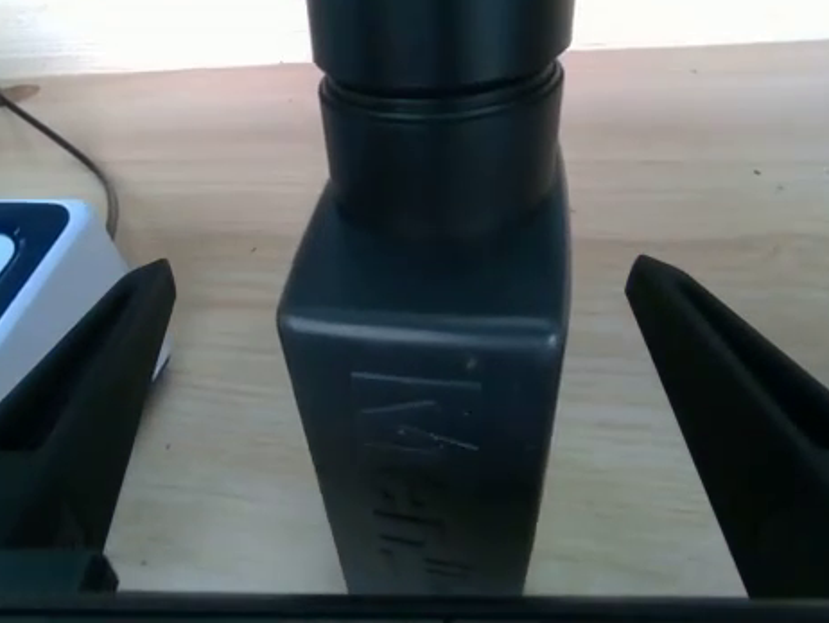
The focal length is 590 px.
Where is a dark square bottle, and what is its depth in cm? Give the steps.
Position in the image: (429, 390)
Opposite edges: (286, 282), (570, 287)
Apparent size = sqrt((570 - 286)^2 + (287 - 282)^2) = 284 px
Real size: about 3.4 cm
Depth = focal length * real size / apparent size = 590 * 3.4 / 284 = 7.1 cm
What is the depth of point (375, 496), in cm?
8.5
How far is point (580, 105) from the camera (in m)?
0.326
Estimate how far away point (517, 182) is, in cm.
7.0
